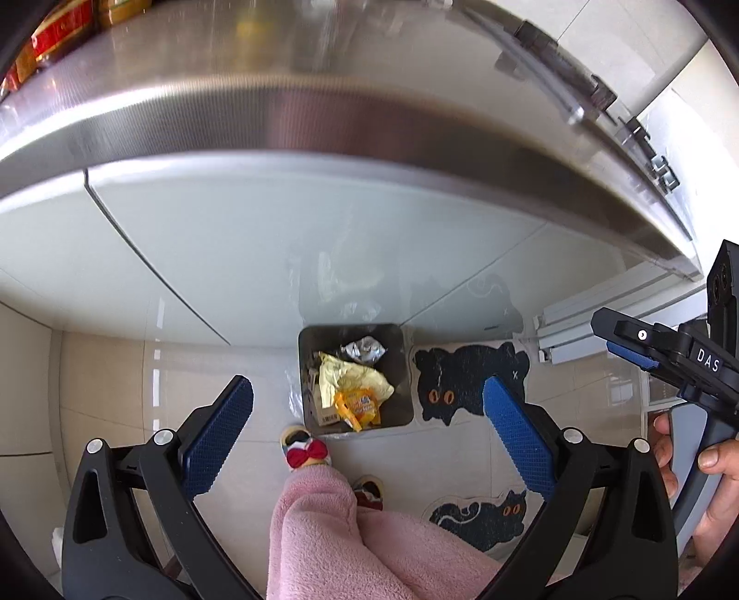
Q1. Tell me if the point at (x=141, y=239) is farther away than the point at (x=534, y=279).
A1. no

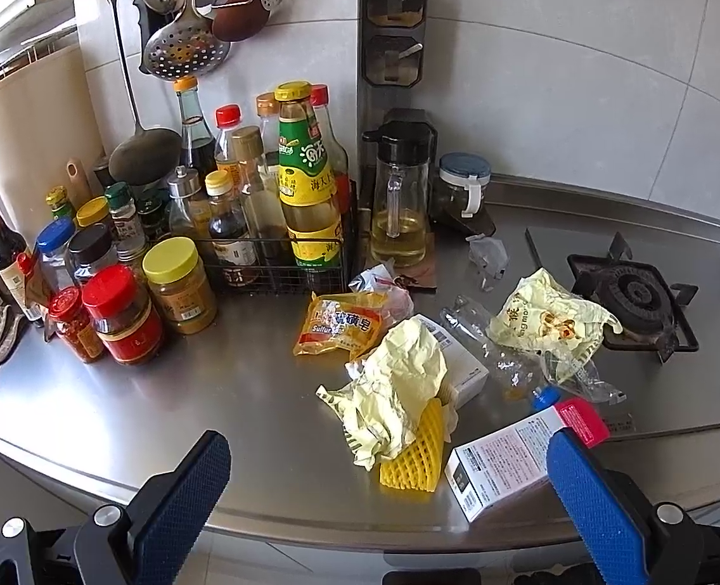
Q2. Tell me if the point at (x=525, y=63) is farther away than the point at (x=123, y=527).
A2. yes

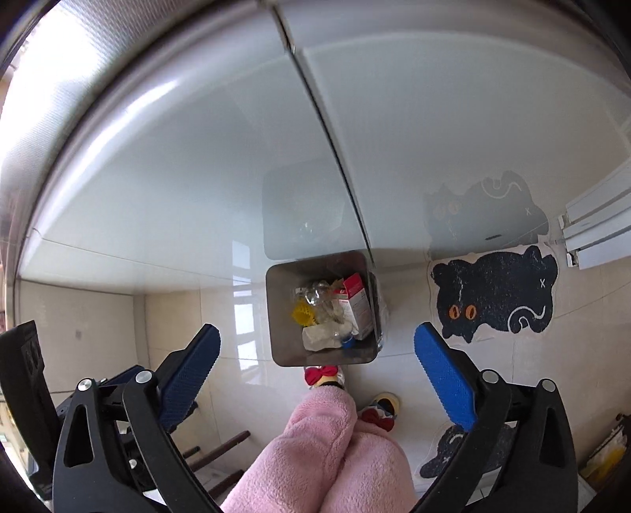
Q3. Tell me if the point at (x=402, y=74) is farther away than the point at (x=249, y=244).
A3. no

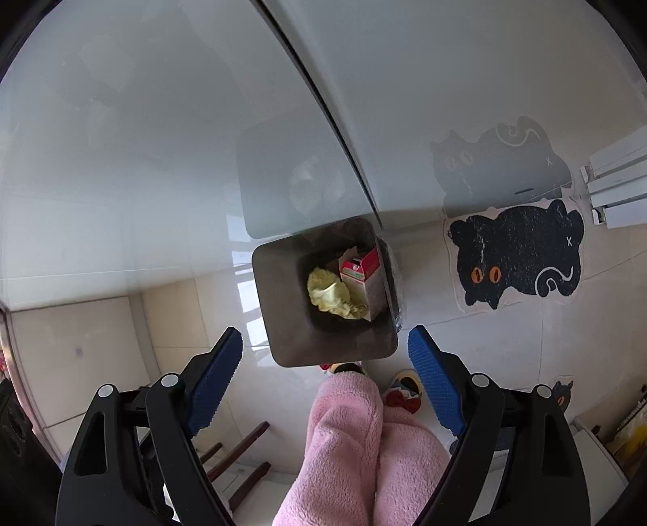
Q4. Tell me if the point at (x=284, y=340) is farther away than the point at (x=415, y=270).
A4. no

